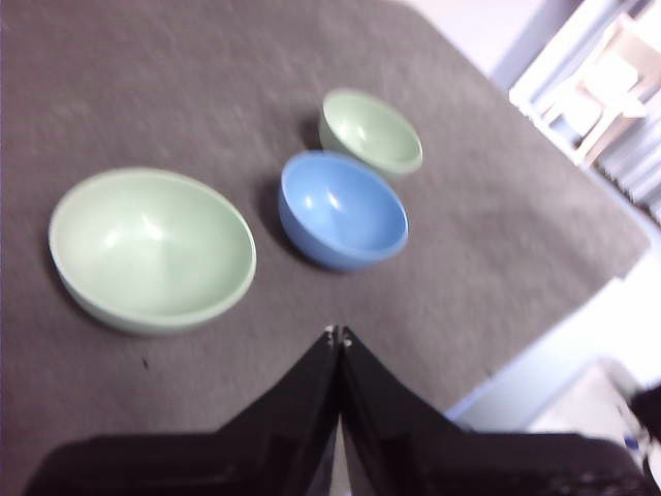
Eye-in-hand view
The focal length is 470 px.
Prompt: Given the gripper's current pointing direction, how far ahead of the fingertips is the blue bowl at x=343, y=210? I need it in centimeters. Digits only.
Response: 39.3

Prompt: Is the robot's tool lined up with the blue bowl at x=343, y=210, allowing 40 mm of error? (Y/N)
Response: N

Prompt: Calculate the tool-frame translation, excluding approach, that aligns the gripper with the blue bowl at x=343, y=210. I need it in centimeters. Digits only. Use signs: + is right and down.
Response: 0.6, 7.2

